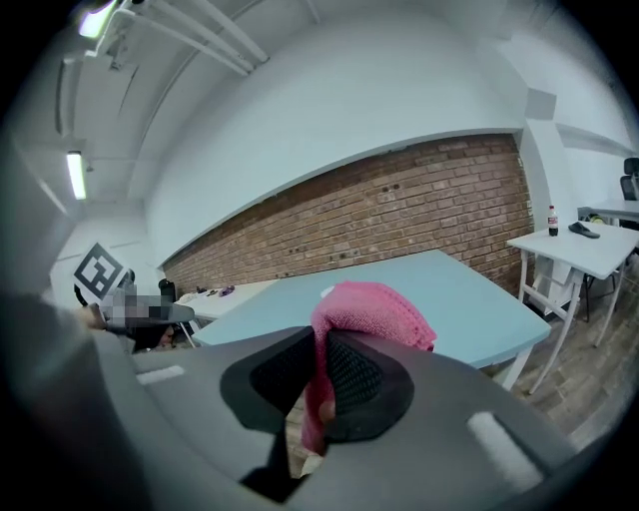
How far does the pink cloth near (368, 311) sit from the spot at (241, 293)? -> roughly 1244mm
Is the spot at (266, 320) in excess of 400mm from the lens? -> yes
From where this photo was taken, how far away is the pink cloth near (368, 311)? -> roughly 94mm
Which is more close to camera, the spot at (292, 138) or the spot at (241, 293)? -> the spot at (292, 138)
Work out how far the spot at (451, 254) is from the camera's viewpoint. -> roughly 778mm
